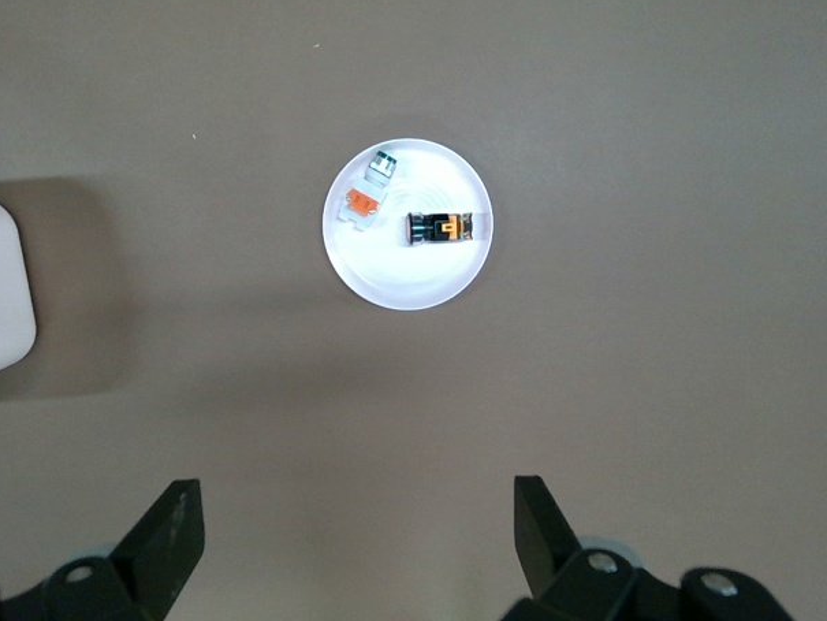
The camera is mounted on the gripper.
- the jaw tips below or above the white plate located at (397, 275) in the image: Below
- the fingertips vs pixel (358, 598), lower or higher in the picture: Higher
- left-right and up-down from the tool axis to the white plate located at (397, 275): Right 2.0 centimeters, up 3.1 centimeters
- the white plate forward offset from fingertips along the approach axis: 43.9 centimeters
